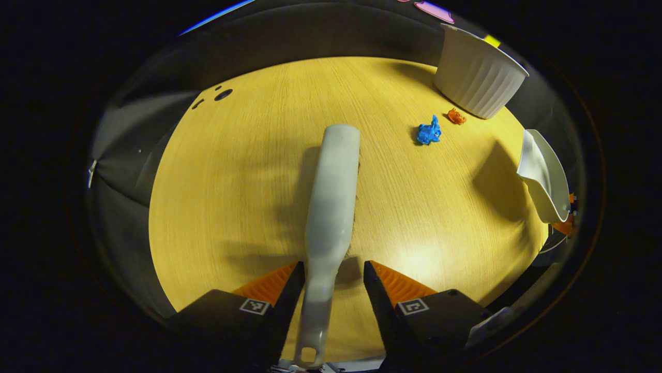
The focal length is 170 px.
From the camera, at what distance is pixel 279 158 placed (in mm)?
188

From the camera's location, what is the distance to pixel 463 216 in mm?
157

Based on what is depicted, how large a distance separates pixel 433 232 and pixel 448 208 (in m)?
0.041

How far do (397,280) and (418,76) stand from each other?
46.5 centimetres

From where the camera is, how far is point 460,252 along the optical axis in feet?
0.463

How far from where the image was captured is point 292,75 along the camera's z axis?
259 mm

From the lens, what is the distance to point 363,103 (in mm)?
222

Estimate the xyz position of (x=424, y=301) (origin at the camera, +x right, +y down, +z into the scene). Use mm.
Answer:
(52, 70, 61)

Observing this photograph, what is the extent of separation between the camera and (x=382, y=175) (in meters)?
0.176

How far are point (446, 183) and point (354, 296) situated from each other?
0.602ft

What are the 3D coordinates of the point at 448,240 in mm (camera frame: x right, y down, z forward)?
(137, 66, 147)

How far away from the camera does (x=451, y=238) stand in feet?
0.485

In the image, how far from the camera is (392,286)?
91 mm

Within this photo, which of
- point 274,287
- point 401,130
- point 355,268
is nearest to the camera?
point 274,287

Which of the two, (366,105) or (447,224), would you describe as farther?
(366,105)

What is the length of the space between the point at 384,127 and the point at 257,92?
0.242 metres

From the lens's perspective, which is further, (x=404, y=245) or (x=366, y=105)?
(x=366, y=105)

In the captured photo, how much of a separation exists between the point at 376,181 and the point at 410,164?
5.3cm

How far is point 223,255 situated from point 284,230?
0.084m

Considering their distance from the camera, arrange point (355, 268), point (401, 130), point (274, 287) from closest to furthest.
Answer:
point (274, 287) < point (355, 268) < point (401, 130)

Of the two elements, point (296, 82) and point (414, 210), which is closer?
point (414, 210)

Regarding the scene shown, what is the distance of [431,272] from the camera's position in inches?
5.33

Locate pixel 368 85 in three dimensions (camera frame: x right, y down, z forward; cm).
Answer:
(7.0, -21.8, 24.1)
